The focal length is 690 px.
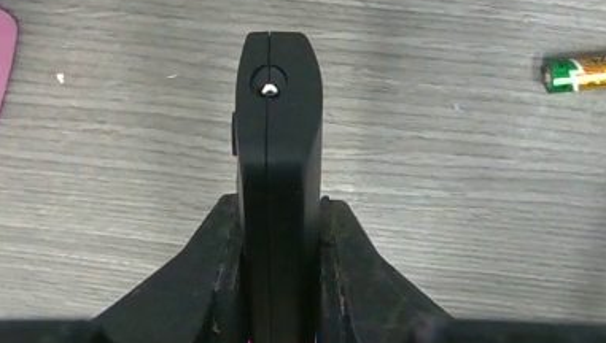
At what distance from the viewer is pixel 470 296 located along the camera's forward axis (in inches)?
9.66

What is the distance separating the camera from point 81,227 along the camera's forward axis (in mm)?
239

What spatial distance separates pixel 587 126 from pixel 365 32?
0.079m

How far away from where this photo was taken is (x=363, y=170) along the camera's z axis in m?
0.231

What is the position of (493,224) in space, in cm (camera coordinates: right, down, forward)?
(6.5, 1.8, 23.6)

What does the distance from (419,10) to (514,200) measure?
73 mm

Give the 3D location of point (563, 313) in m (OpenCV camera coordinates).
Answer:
(0.092, 0.050, 0.247)

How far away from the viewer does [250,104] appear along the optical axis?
4.09 inches

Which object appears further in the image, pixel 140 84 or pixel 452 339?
pixel 140 84

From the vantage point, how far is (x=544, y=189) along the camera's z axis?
232mm

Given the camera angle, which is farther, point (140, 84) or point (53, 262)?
point (53, 262)

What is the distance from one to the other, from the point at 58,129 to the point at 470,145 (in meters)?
0.137

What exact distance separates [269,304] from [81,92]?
5.37 inches

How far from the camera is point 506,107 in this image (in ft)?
0.731

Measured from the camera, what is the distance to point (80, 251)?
0.794 feet

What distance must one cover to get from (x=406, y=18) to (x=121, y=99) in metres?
0.096

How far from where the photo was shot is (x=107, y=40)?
21.7 centimetres

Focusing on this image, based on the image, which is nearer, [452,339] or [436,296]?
[452,339]

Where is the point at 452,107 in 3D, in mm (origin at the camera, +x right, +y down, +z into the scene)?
(48, -21, 223)

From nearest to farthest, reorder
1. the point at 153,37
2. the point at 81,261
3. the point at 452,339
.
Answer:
1. the point at 452,339
2. the point at 153,37
3. the point at 81,261

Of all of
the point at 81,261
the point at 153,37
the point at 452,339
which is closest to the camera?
the point at 452,339

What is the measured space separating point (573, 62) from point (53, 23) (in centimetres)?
16.4

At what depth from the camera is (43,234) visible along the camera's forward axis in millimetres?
240
